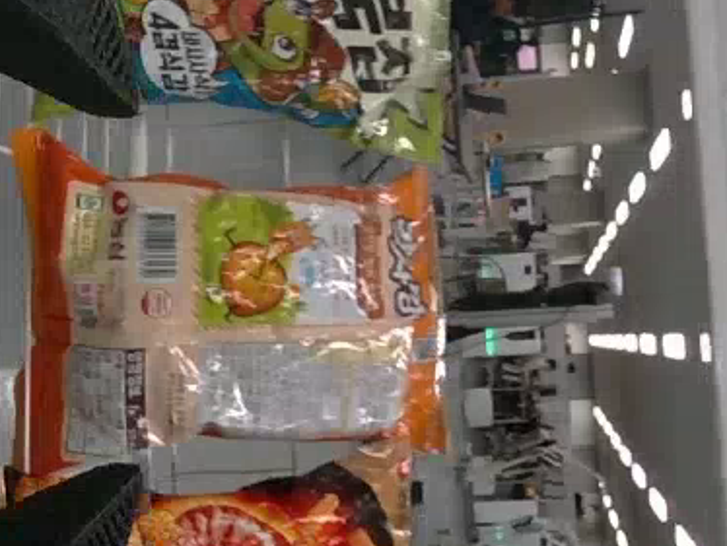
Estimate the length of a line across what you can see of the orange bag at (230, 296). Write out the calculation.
True size ≈ 21.1 cm
Opposite edges: (33, 301), (435, 292)
Size in pixels = sqrt((435 - 33)^2 + (301 - 292)^2) = 402 px
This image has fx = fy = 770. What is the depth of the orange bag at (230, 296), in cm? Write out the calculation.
Distance from the camera = focal length * true size / size in pixels = 770 * 21.1 / 402 = 40.4 cm
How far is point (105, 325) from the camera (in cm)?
35.9
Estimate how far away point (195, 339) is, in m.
0.372
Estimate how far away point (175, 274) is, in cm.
36.5
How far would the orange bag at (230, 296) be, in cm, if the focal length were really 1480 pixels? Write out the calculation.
Distance from the camera = focal length * true size / size in pixels = 1480 * 21.1 / 402 = 77.7 cm
